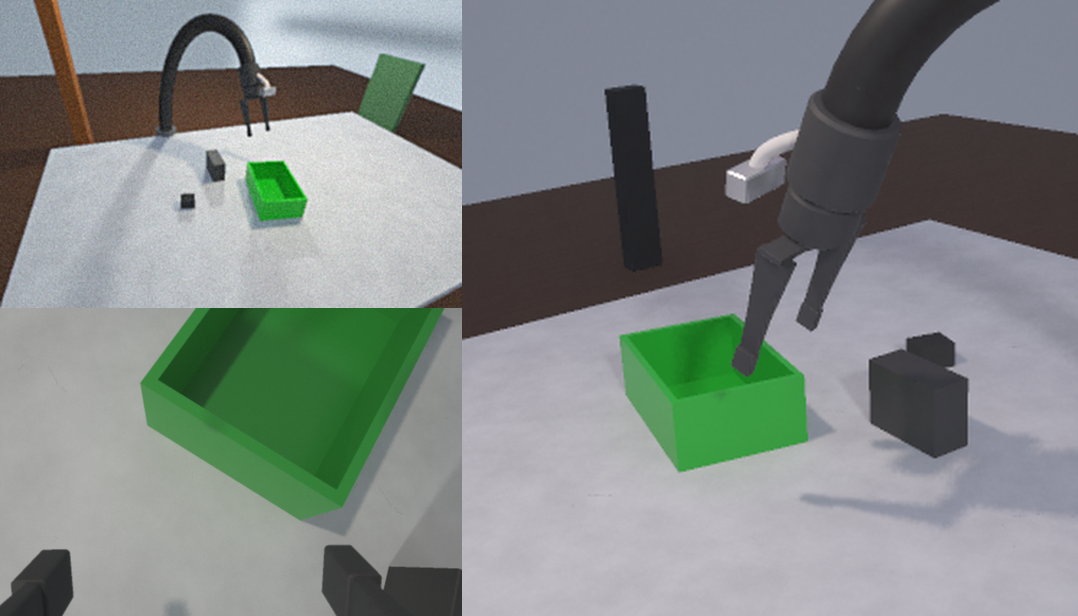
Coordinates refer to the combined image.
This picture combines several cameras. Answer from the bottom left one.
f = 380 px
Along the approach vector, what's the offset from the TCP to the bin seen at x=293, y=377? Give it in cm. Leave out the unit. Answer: 19.0
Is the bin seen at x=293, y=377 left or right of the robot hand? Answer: right
